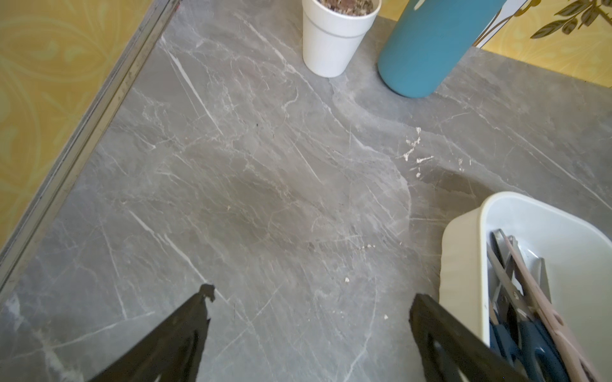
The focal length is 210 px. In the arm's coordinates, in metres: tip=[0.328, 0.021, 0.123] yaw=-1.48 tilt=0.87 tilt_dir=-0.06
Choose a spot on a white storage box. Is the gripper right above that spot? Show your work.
White storage box: at (559, 237)
Going straight down, the gripper lands at: (286, 291)
Error right in the image: about 0.298 m
Error up in the image: about 0.049 m
Image right, in the arm's axes = (cos(yaw), sin(yaw)) = (cos(-1.48), sin(-1.48)) = (0.091, -0.996)
Image up, in the arm's axes = (-sin(yaw), cos(yaw)) = (0.996, 0.091)
Move = error right * image right + error up * image up = 0.298 * (0.091, -0.996) + 0.049 * (0.996, 0.091) = (0.076, -0.292) m
Target = tip + move = (0.328, 0.021) + (0.076, -0.292) = (0.404, -0.271) m
Distance to move = sqrt(0.076^2 + (-0.292)^2) = 0.302 m
Lined up (within 0.02 m)? 0.302 >= 0.02, so no
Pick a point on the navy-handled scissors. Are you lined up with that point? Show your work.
Navy-handled scissors: at (534, 350)
Going straight down, the gripper lands at: (286, 291)
Error right in the image: about 0.218 m
Error up in the image: about -0.046 m
Image right, in the arm's axes = (cos(yaw), sin(yaw)) = (cos(-1.48), sin(-1.48)) = (0.091, -0.996)
Image up, in the arm's axes = (-sin(yaw), cos(yaw)) = (0.996, 0.091)
Move = error right * image right + error up * image up = 0.218 * (0.091, -0.996) + (-0.046) * (0.996, 0.091) = (-0.026, -0.221) m
Target = tip + move = (0.328, 0.021) + (-0.026, -0.221) = (0.302, -0.200) m
Distance to move = sqrt((-0.026)^2 + (-0.221)^2) = 0.223 m
Lined up (within 0.02 m)? 0.223 >= 0.02, so no
